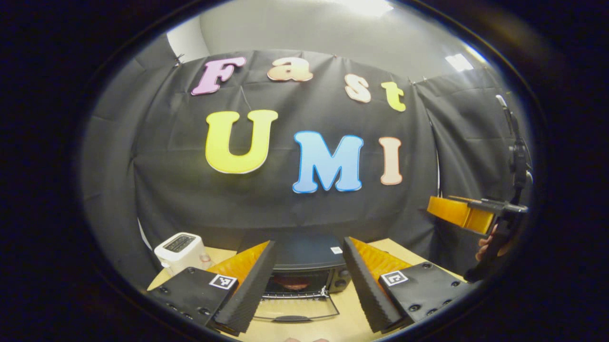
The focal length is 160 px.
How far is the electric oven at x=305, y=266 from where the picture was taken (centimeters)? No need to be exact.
The camera is 34 cm from the electric oven at x=305, y=266.
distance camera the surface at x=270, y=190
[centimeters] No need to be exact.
67 cm, roughly.
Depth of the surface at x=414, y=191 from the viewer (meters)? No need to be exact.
Maybe 0.81 m.
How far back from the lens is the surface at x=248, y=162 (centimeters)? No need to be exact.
Roughly 63 cm.
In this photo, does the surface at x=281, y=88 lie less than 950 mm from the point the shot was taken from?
Yep.
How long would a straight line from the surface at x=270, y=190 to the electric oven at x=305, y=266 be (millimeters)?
Best guess: 416 mm.
